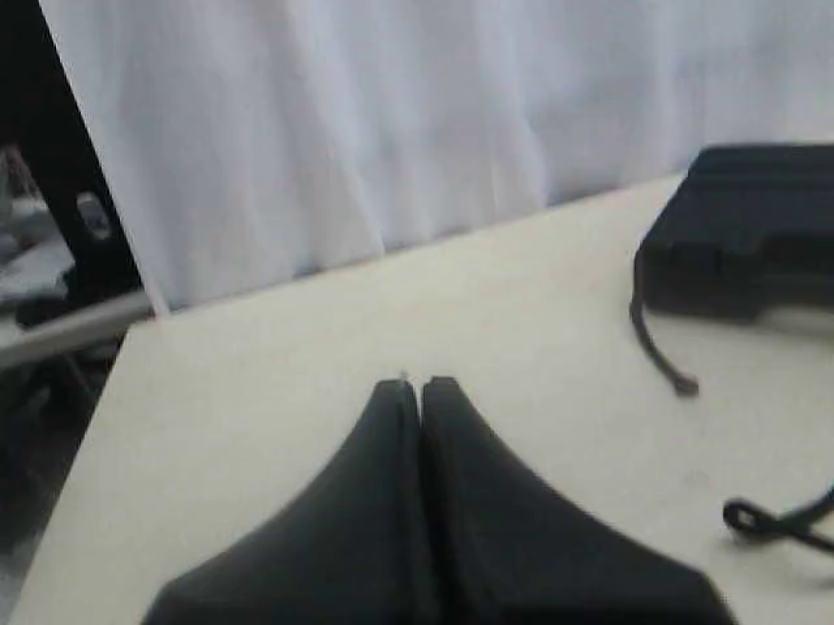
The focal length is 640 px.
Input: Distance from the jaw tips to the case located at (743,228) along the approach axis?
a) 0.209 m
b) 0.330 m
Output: b)
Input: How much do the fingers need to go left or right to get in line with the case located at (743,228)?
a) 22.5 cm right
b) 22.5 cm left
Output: a)
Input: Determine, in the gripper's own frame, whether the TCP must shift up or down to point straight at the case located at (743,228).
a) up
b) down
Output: b)
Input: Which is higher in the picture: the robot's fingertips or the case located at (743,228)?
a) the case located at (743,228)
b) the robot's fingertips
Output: a)
